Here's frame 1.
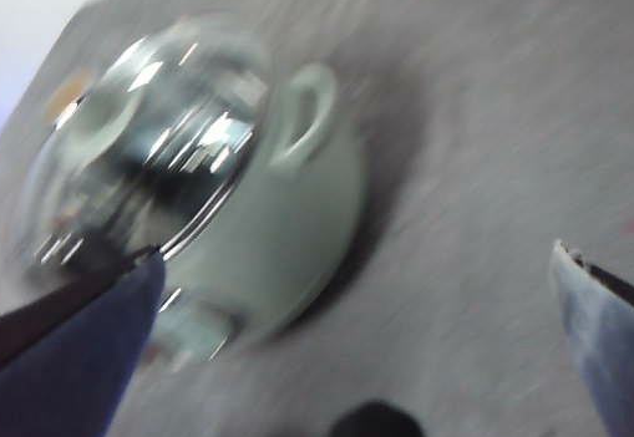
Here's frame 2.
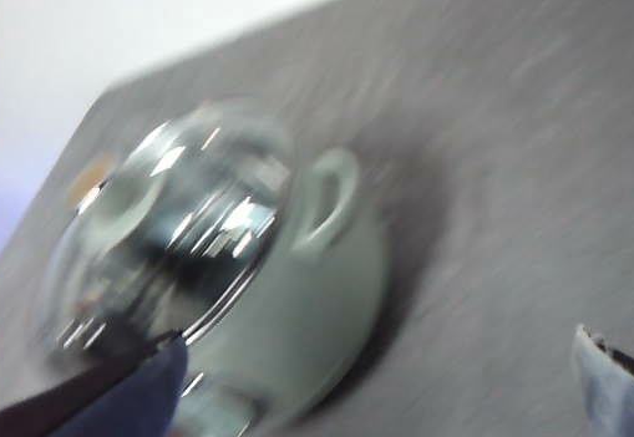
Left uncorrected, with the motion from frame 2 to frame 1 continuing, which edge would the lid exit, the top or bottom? top
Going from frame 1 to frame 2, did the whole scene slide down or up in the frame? down
